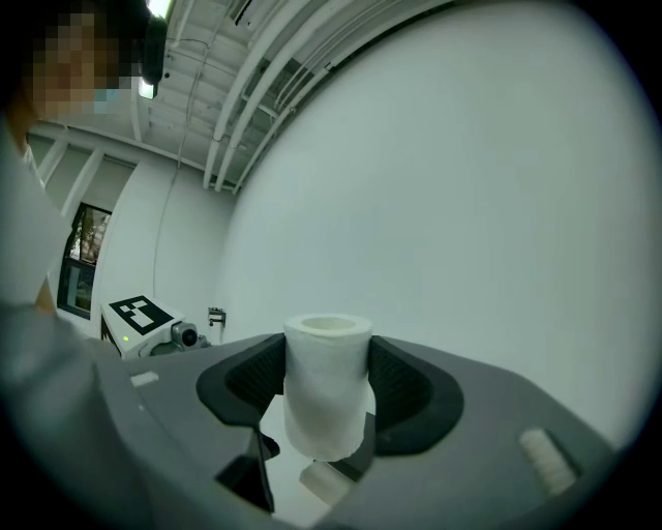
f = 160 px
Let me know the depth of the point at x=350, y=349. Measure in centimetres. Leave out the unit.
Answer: 8.1
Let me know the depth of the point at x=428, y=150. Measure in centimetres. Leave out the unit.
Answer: 16.1
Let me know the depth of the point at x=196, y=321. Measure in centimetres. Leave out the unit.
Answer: 137.4
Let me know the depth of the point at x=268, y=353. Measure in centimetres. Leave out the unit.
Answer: 7.1
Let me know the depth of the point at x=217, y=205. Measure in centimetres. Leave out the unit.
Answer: 180.6
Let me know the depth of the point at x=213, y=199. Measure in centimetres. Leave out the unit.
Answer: 177.8
